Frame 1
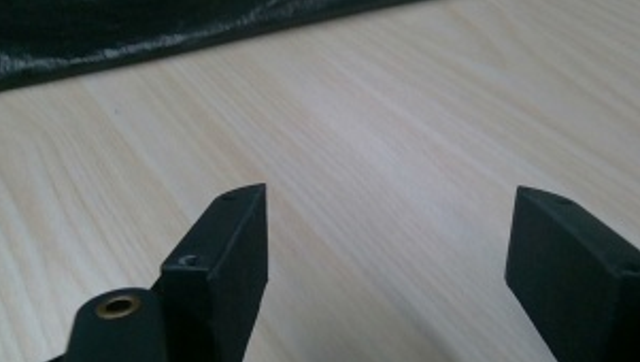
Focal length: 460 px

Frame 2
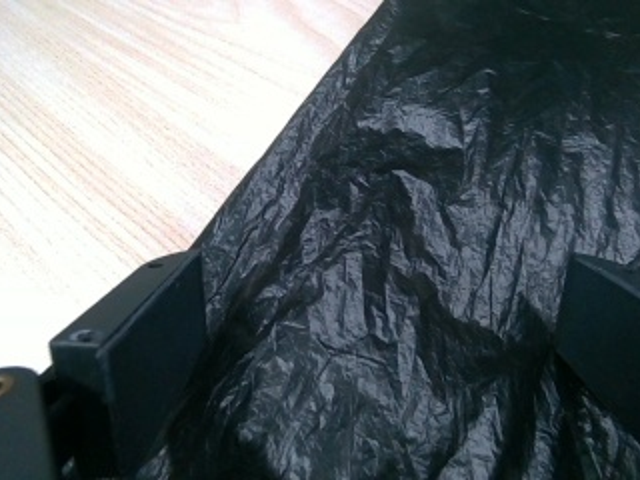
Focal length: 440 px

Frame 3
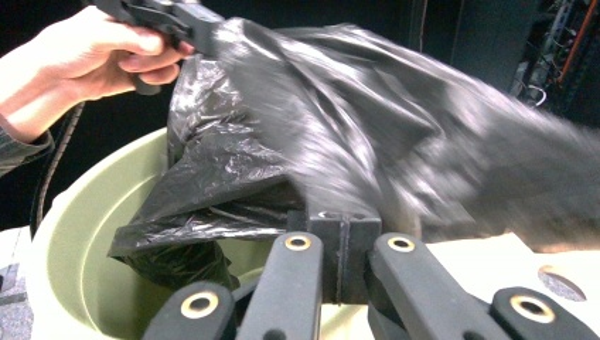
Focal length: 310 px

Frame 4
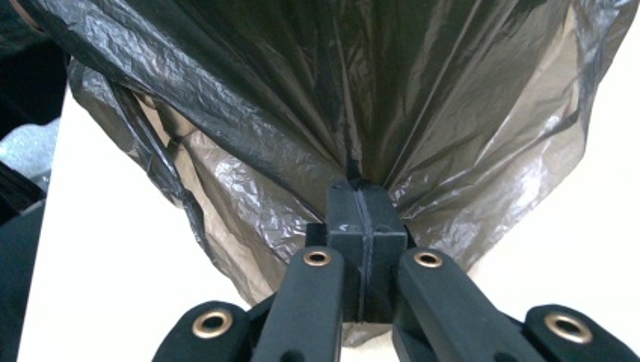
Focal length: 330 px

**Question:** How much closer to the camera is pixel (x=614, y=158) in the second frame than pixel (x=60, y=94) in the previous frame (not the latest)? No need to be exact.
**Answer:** 14 cm.

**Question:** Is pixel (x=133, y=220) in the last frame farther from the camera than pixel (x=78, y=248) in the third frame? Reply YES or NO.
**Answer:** YES.

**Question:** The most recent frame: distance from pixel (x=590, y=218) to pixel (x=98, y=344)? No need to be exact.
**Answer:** About 26 cm.

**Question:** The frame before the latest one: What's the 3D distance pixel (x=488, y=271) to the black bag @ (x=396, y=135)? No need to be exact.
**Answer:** About 30 cm.

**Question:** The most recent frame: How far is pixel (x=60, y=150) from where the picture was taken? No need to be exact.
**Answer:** About 28 cm.

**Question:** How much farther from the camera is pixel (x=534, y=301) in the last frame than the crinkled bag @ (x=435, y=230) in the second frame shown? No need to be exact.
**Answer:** 3 cm.

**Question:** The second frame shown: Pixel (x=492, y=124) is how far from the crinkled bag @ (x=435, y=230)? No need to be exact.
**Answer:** About 4 cm.

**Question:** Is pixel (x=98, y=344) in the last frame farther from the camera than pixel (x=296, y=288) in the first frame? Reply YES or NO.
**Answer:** YES.

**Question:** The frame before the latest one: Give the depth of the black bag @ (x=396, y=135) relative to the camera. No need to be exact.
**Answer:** About 14 cm.

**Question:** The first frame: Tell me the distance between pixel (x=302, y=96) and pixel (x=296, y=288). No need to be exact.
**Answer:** About 8 cm.

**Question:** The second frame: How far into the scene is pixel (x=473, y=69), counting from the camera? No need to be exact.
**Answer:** About 14 cm.

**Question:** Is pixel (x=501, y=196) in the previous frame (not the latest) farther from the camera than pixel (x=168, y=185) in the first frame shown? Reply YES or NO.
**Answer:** NO.

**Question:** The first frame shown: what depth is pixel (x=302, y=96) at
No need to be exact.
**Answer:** About 17 cm.

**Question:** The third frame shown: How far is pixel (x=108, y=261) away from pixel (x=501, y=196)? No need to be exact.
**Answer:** About 23 cm.

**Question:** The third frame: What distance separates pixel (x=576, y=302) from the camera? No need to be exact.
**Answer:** About 31 cm.

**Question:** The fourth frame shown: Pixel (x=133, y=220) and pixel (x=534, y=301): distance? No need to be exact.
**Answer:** About 23 cm.

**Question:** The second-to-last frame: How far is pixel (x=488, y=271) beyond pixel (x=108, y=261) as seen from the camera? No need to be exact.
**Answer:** About 14 cm.

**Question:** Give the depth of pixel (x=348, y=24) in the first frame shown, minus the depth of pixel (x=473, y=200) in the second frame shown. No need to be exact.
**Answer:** 8 cm.

